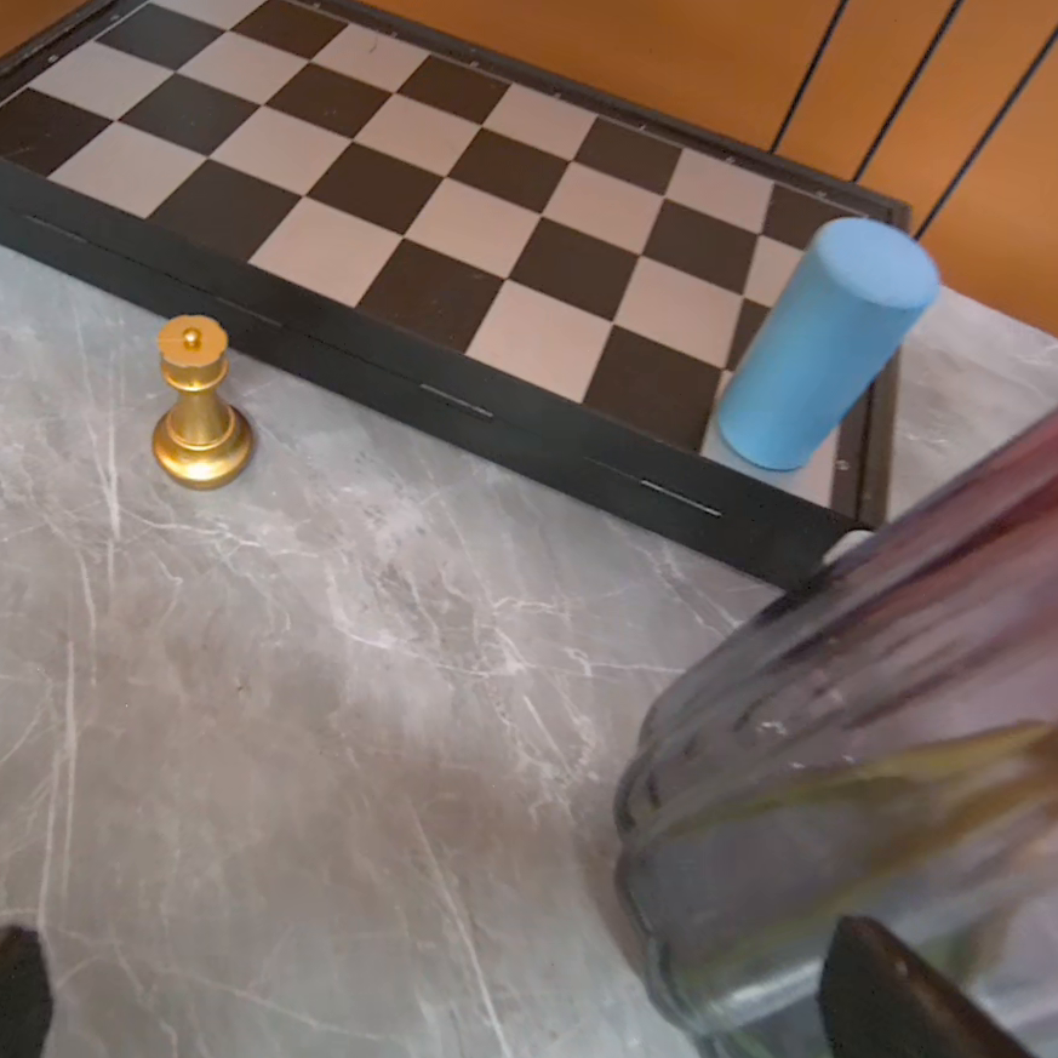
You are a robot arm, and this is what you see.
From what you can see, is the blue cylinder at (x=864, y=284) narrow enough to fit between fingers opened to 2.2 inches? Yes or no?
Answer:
Yes
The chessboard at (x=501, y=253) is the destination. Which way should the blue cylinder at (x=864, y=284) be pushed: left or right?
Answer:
left
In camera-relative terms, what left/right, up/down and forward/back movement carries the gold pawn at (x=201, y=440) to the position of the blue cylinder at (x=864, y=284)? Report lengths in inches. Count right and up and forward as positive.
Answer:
+6.5, +1.1, -2.0
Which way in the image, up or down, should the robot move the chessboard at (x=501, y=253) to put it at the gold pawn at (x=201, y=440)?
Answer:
down
